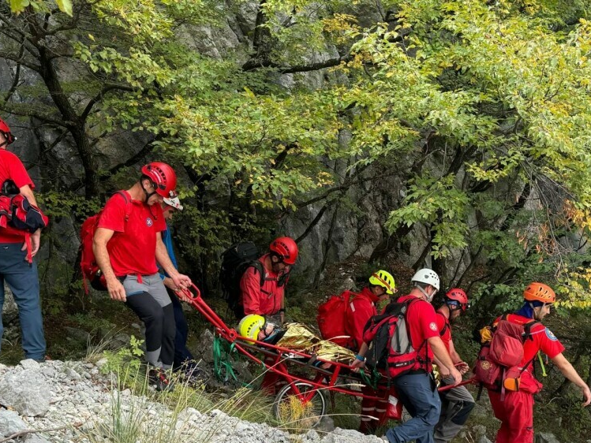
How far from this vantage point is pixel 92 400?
429 cm

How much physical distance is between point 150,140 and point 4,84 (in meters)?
2.78

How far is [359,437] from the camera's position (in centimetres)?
521

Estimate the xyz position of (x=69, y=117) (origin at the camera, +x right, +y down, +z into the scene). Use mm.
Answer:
(-3141, -1445, 7991)

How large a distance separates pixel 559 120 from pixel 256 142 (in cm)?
315

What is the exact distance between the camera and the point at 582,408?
11.5 meters

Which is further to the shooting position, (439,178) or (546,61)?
(439,178)

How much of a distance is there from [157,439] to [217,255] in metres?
7.99

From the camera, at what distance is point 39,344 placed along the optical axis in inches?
200

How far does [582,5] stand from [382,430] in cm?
749

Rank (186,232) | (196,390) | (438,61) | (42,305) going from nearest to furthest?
(196,390)
(438,61)
(42,305)
(186,232)

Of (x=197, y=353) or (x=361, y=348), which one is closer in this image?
(x=361, y=348)

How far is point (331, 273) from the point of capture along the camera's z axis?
1414 centimetres

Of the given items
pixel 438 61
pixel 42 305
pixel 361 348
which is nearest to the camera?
pixel 361 348

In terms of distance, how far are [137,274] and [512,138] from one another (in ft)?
13.9

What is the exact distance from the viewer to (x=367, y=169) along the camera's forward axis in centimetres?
1307

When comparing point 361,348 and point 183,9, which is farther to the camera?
point 183,9

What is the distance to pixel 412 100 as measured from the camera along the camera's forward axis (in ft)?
20.7

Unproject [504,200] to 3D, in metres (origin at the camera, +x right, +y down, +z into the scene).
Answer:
(3.30, -0.33, 9.55)

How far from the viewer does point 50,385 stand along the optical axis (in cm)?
435

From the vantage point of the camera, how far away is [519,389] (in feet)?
20.0

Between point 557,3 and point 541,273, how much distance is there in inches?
184

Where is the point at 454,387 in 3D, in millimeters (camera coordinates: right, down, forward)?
(1683, 1770, 6382)
